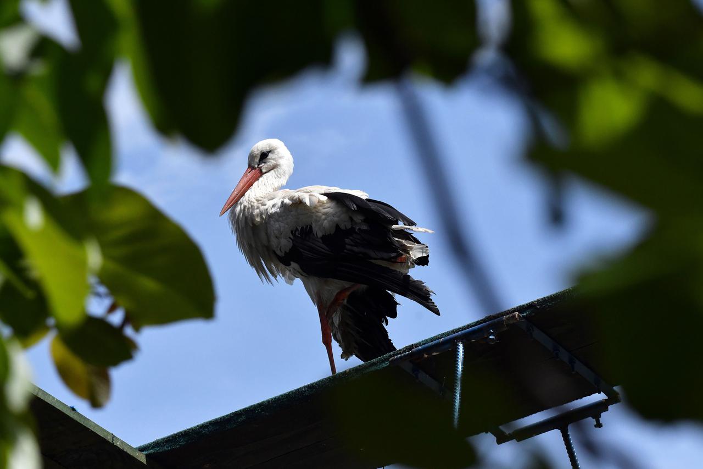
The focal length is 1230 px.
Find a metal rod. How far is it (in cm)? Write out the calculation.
Pixel: (459, 336)
Endpoints: (389, 362), (521, 316)
Size in the image = √((521 − 389)² + (362 − 316)²) = 140 px
Real size ≈ 40.0 cm
Distance from the camera = focal length × real size ÷ size in the image = 1230 × 40.0 ÷ 140 = 351.4 cm
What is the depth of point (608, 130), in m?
1.529
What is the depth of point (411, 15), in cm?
158.4
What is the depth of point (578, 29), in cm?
156.1
